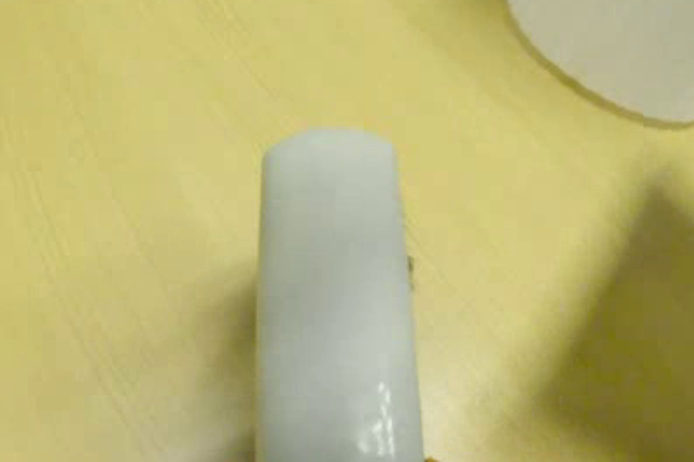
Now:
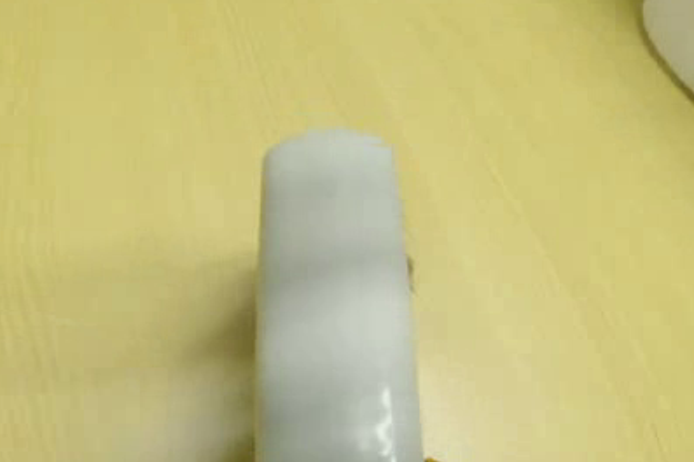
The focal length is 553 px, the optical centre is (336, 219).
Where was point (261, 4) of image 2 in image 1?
[23, 124]
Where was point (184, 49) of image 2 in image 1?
out of view
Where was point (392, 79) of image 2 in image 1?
[190, 198]
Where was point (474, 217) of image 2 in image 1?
hidden
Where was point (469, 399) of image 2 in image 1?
out of view
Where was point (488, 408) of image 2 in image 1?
out of view
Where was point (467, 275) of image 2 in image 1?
out of view
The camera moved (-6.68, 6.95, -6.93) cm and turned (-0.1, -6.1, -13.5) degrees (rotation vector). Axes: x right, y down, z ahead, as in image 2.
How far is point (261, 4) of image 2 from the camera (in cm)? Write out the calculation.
Same point in image 1: (23, 124)
Lens distortion: too large to triangulate
Depth ≈ 33.1 cm
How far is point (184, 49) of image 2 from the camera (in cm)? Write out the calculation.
Same point in image 1: out of view, so can't triangulate
Depth ≈ 29.9 cm
